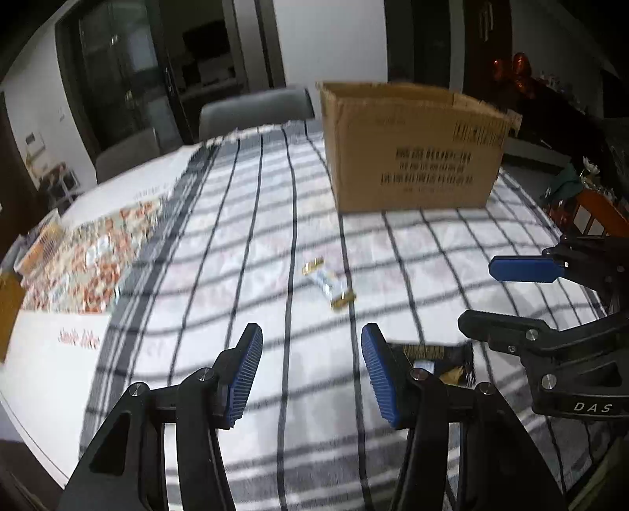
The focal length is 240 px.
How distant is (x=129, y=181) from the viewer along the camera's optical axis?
0.56 metres

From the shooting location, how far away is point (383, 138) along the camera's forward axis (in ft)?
0.72

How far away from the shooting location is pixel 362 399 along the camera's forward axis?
16.7cm

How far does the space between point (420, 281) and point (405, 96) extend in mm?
288

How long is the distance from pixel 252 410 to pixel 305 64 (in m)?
1.47

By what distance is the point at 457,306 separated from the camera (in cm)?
20.6

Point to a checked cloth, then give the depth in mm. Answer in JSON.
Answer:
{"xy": [252, 220], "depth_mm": 321}

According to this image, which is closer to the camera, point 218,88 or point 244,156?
point 244,156

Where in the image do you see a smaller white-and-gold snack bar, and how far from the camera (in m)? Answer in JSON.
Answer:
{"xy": [329, 285], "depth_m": 0.230}

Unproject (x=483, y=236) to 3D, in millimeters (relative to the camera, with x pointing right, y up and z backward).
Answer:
(229, 41, -261)

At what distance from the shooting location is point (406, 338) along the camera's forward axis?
0.641 ft

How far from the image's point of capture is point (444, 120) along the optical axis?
0.19 meters

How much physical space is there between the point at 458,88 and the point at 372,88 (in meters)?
2.49

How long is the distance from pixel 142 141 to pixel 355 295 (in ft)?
2.86

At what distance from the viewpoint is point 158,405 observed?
0.06 metres

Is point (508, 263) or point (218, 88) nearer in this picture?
point (508, 263)

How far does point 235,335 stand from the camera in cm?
21.4

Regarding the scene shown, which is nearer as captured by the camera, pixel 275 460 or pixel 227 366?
pixel 227 366

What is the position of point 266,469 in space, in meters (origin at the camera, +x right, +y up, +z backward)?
(-0.035, -0.154, -0.135)
